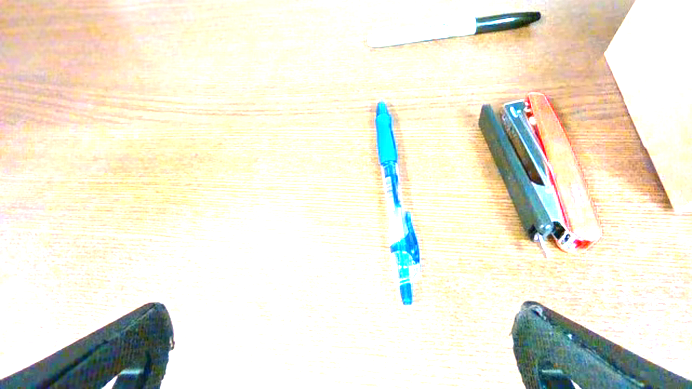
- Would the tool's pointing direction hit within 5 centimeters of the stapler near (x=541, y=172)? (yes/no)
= No
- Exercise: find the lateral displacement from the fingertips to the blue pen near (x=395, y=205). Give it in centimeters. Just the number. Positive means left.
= -2.9
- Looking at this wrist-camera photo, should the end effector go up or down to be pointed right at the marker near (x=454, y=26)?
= up
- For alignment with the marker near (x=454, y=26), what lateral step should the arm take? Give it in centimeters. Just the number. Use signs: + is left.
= -8.7
